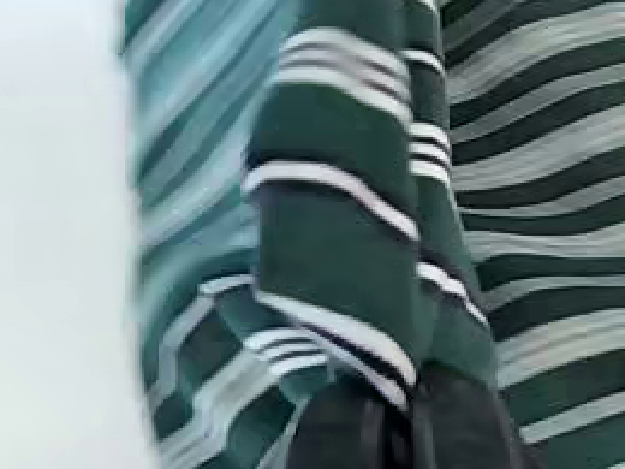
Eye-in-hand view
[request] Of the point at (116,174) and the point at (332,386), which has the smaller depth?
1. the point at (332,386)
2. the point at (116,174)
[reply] 1
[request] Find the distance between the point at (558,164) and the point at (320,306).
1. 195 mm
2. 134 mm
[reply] 2
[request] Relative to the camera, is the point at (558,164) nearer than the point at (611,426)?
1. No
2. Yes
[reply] 1
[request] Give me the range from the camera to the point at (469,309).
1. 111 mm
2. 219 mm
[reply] 1
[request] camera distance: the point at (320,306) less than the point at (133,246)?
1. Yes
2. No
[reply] 1
